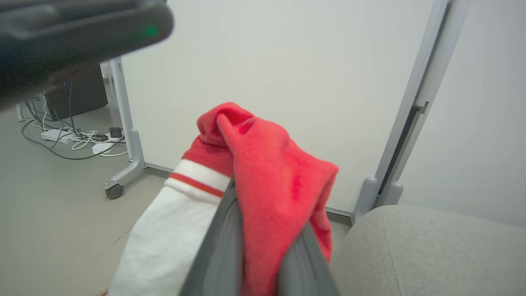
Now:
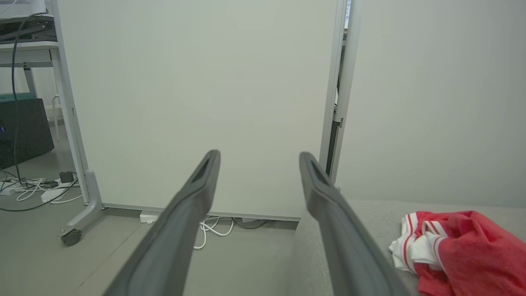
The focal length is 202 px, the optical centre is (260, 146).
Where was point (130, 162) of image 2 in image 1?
[172, 126]
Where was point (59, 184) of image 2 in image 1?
[109, 138]
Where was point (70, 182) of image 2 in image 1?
[118, 138]
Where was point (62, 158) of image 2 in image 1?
[114, 114]
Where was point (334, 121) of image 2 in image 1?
[415, 105]
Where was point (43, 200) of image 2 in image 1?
[94, 151]
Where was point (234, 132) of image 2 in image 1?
[285, 105]
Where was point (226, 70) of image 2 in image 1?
[285, 28]
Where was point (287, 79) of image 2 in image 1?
[361, 44]
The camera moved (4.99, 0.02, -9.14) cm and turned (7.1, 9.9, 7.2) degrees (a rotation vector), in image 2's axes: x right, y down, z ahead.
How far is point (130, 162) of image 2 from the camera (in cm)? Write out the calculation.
Match in image 1: (172, 126)
Lens distortion: small
Without the rotation = (172, 126) rotated by (-7.1, -9.9, -7.2) degrees = (126, 165)
Shift in x = 126 - 130 = -4 px, too small to triangulate
Depth by eye ≈ 82.7 cm
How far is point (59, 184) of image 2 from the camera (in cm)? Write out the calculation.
Match in image 1: (109, 138)
Lens distortion: too large to triangulate
Depth by eye ≈ 114.8 cm
